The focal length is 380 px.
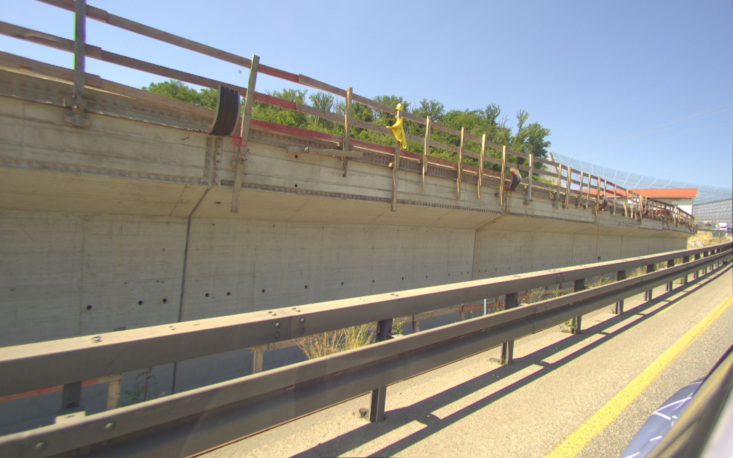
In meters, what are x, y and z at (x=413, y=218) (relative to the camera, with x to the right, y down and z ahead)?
(1.51, -0.16, 11.07)

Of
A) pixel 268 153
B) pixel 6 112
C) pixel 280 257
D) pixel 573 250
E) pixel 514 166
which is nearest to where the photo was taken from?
pixel 6 112

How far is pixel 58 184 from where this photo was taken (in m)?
5.44

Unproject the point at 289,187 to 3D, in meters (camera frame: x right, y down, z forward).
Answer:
(-1.43, -0.70, 7.51)

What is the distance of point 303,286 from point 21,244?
5.12m

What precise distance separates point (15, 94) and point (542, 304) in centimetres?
1911

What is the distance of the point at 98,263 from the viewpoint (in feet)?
20.8

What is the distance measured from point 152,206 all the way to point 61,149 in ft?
5.44

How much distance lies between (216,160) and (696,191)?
83.7 metres

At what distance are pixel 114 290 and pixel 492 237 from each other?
1228 centimetres

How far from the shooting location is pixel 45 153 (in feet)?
16.5

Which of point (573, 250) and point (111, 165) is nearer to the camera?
point (111, 165)

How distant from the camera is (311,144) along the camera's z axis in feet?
25.8

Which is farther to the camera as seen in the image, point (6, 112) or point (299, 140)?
point (299, 140)

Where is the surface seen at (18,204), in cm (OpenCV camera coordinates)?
(-504, -29, 557)

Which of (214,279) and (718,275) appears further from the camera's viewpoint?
(718,275)

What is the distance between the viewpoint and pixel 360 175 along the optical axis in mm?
8703

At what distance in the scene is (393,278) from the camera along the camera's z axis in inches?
433

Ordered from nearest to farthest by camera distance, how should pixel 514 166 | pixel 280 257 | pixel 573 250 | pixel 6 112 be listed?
1. pixel 6 112
2. pixel 280 257
3. pixel 514 166
4. pixel 573 250

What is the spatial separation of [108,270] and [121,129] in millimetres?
2370

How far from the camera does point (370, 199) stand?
8917 mm

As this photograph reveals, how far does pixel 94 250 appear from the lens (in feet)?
20.7

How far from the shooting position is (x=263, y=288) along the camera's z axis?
8.42m
